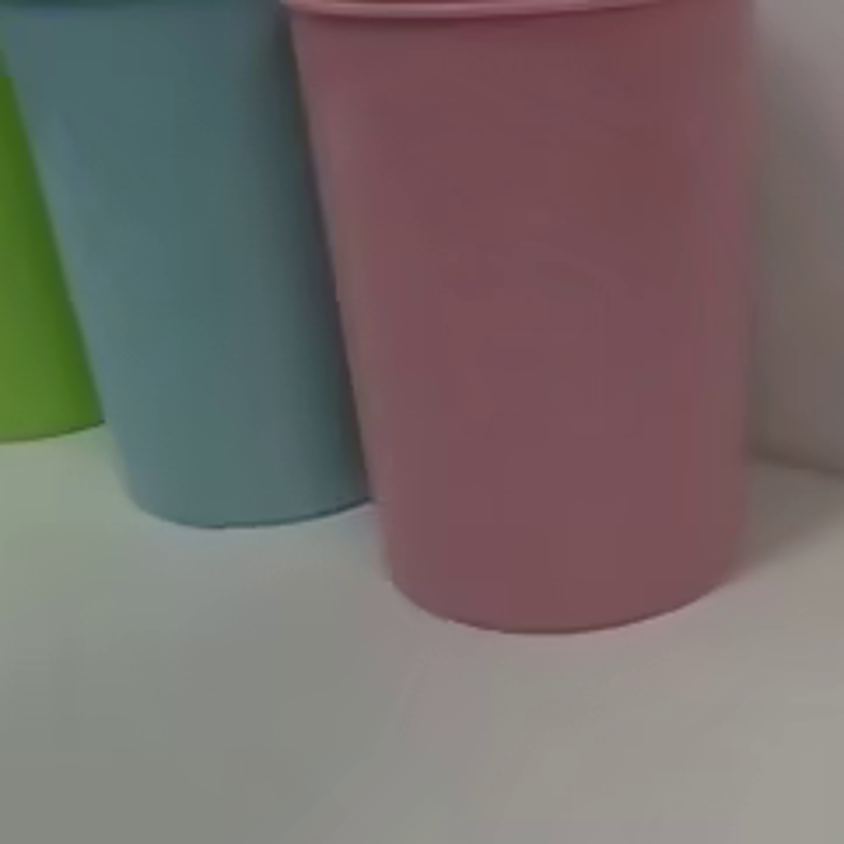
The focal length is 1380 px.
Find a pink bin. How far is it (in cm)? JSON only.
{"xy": [537, 225], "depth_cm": 43.3}
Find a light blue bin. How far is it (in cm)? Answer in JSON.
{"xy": [169, 148], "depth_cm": 50.7}
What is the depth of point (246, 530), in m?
0.59
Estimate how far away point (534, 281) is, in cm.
44.3
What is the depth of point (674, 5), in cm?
41.1
